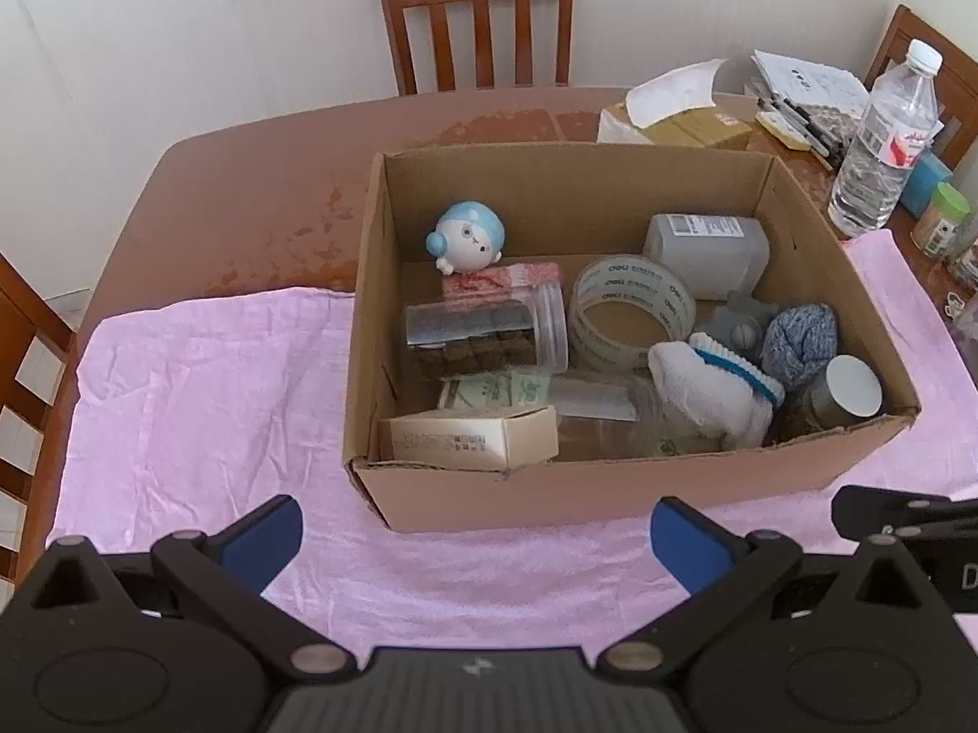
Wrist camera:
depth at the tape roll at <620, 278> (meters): 0.364
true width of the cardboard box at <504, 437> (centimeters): 2.5
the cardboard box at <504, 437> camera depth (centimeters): 21.4
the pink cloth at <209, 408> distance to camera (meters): 0.345
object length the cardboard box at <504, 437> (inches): 3.1
